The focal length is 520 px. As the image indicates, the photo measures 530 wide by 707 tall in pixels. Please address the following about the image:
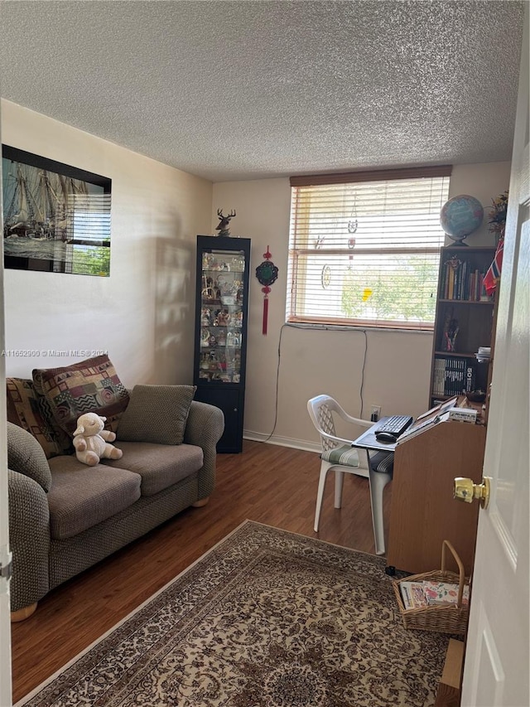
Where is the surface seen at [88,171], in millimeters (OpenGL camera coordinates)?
(-1253, 1285, -3650)

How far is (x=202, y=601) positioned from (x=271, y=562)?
1.61 feet

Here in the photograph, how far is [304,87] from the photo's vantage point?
264 centimetres

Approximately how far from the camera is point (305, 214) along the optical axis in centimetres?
471

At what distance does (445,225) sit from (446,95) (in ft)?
4.20

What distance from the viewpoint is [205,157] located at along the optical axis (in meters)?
4.11

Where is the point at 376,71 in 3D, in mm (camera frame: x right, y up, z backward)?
(528, 1334, -2441)

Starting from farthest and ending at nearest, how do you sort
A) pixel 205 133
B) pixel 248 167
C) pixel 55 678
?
1. pixel 248 167
2. pixel 205 133
3. pixel 55 678

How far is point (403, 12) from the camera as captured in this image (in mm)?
1949

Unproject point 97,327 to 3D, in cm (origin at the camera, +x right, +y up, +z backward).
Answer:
(-126, 19, -388)

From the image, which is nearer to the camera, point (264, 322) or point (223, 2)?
point (223, 2)

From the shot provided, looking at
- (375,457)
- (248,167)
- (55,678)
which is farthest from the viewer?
(248,167)

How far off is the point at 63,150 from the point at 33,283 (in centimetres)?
92

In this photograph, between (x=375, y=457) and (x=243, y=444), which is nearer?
(x=375, y=457)

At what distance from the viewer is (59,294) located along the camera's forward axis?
3.53 m

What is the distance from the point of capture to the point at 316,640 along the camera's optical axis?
2135mm

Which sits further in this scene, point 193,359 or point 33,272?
point 193,359

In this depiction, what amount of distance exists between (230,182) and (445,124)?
2.34 meters

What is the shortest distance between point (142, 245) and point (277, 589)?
289 centimetres

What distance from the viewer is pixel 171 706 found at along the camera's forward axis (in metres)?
1.77

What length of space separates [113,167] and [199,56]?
1.72 m

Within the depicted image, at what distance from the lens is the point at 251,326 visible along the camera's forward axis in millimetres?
5008

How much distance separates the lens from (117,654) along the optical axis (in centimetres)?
200
